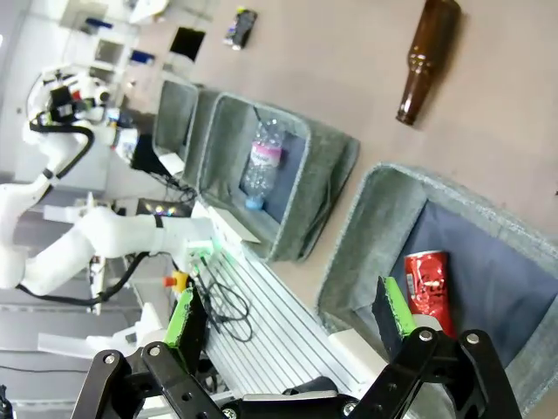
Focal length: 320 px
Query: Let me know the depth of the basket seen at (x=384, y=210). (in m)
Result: 0.390
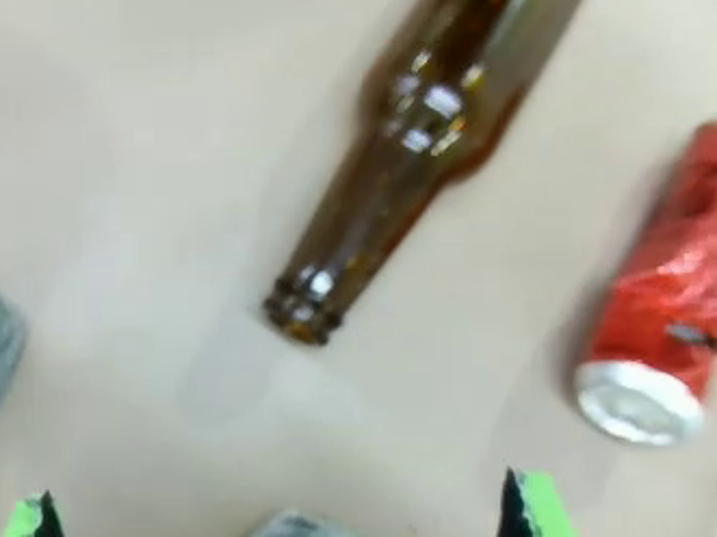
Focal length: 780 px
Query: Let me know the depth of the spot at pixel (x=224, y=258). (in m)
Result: 0.279
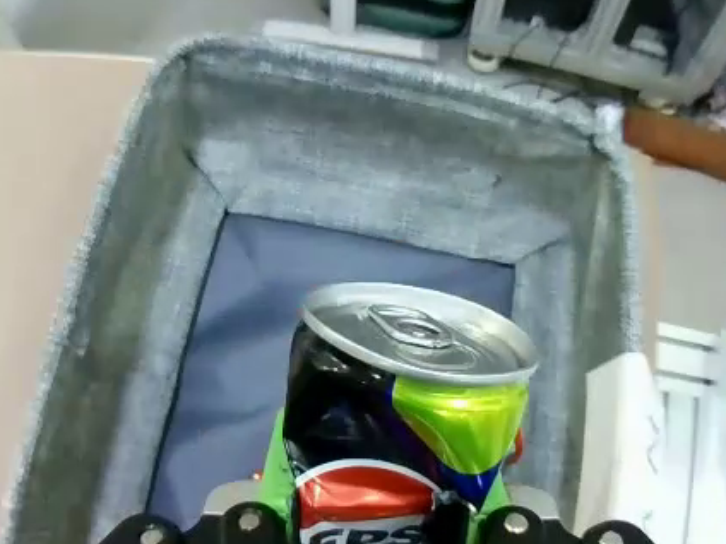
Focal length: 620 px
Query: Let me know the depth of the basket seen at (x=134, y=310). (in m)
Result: 0.286
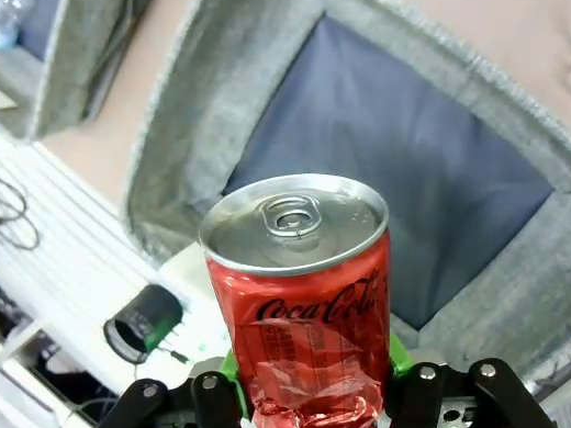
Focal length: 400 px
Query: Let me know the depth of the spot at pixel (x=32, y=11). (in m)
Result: 0.317
